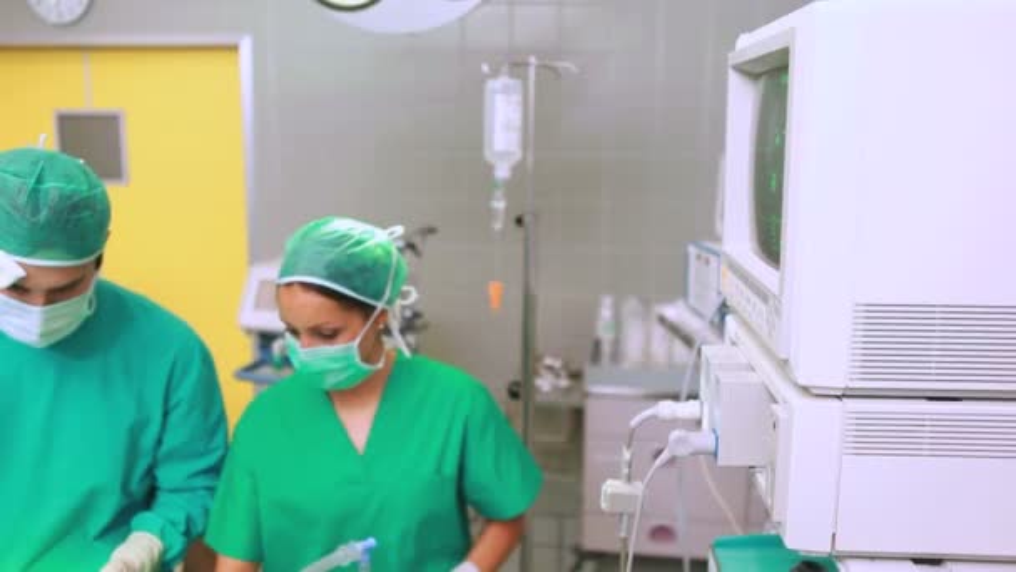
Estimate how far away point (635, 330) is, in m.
2.750
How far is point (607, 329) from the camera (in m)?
2.822
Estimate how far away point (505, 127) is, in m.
2.430
